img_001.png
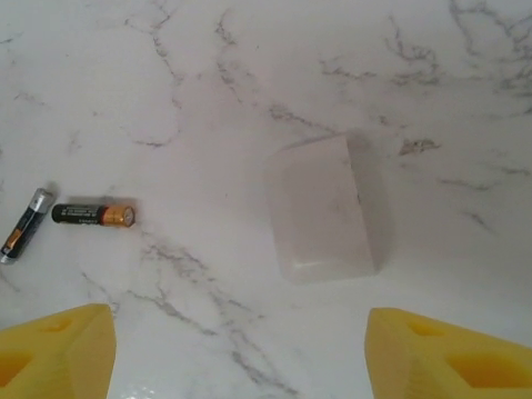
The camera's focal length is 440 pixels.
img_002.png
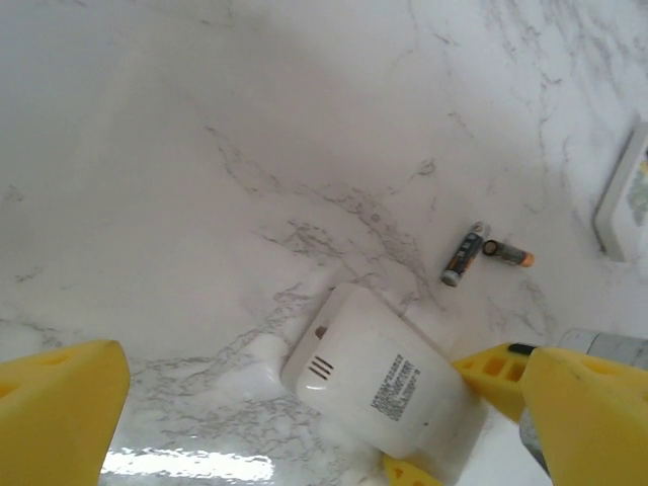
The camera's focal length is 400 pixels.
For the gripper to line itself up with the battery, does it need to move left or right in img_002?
right
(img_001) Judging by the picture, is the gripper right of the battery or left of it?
right
